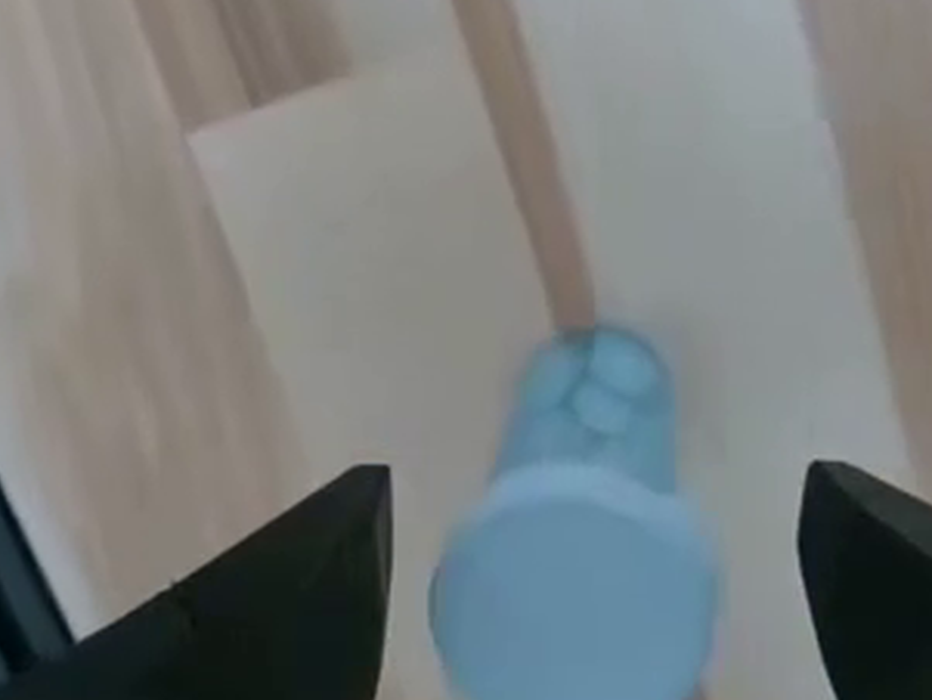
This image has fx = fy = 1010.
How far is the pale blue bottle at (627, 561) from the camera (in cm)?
9.1
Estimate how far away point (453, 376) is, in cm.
15.1
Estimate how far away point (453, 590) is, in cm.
9.2
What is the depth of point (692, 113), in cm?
13.6
